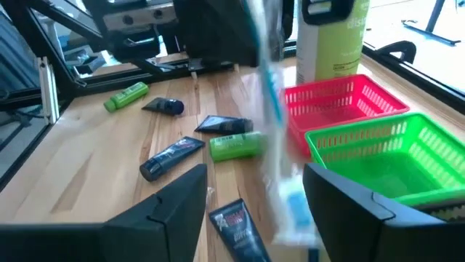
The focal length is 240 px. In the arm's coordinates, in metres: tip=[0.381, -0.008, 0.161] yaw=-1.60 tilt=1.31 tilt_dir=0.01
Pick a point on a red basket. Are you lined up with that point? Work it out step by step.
Red basket: pixel (344, 100)
Going straight down, the gripper lands: below the picture
Gap right in the picture ≈ 0.150 m
Gap up in the picture ≈ 0.275 m
Picture right, in the arm's axes = (cos(yaw), sin(yaw)) = (cos(-1.60), sin(-1.60)) = (-0.029, -1.000)
Picture up, in the arm's axes = (-sin(yaw), cos(yaw)) = (1.000, -0.029)
Move = gap right · picture right + gap up · picture up = 0.150 · (-0.029, -1.000) + 0.275 · (1.000, -0.029) = (0.271, -0.158) m
Goal = tip + move = (0.381, -0.008) + (0.271, -0.158) = (0.652, -0.166) m
Length of the move = √(0.271² + (-0.158)²) = 0.314 m
Lined up (within 0.02 m)? 0.314 ≥ 0.02, so no
